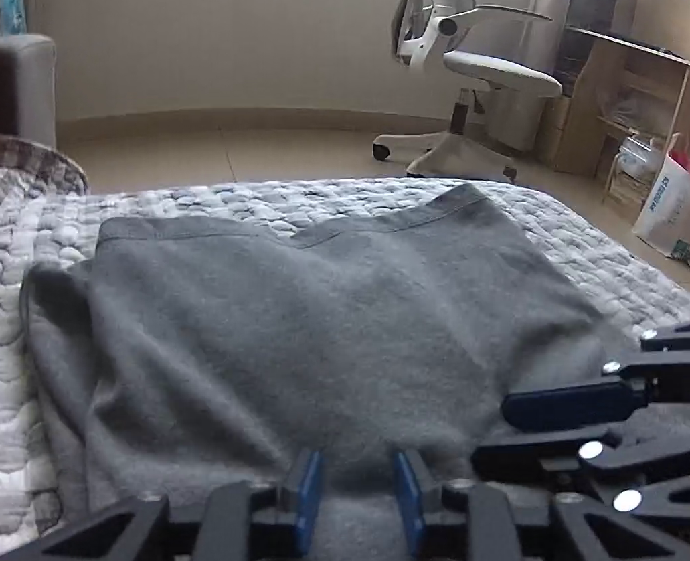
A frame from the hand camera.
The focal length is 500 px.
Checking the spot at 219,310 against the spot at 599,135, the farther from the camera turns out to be the spot at 599,135.
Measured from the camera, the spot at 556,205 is forty-five centimetres away.
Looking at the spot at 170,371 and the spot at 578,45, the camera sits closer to the spot at 170,371.
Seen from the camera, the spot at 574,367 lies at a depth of twenty-two centimetres.
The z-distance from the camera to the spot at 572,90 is two hundred four centimetres.
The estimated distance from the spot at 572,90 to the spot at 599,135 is twenty-eight centimetres.
